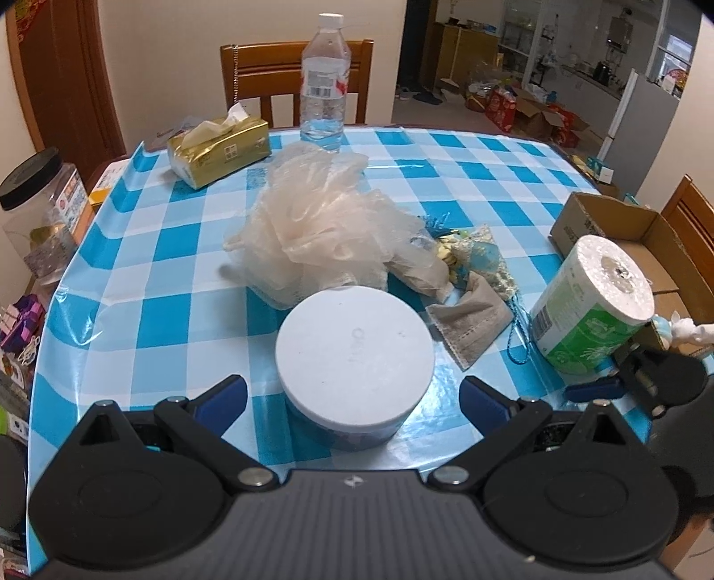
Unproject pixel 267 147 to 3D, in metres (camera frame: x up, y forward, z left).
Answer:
(0.232, 0.458, 0.130)

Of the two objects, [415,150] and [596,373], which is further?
[415,150]

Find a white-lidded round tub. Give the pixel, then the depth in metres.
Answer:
(355, 353), 0.201 metres

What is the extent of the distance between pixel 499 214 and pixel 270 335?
0.348 meters

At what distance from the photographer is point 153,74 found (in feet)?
4.436

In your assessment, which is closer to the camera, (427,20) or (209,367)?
(209,367)

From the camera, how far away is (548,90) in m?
3.334

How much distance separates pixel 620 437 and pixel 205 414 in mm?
129

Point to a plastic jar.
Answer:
(40, 214)

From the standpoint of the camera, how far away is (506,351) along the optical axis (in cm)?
29.2

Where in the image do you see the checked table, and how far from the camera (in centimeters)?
[156,268], 32.2 centimeters

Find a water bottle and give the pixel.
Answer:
(324,80)

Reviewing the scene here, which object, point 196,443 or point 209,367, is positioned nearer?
point 196,443

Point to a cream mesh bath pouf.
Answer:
[313,228]

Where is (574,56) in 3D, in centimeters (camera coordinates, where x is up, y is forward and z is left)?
(337.9, 287.9, -307.6)

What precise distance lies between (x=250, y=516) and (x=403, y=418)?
0.504 ft

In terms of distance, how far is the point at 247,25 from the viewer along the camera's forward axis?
1314mm

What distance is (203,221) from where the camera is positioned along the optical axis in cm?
37.3

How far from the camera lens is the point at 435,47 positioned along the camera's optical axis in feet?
9.549

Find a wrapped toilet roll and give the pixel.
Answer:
(589, 304)

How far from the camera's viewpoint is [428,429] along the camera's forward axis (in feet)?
0.798

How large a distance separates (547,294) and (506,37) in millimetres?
4415

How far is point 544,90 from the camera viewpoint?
273.6cm
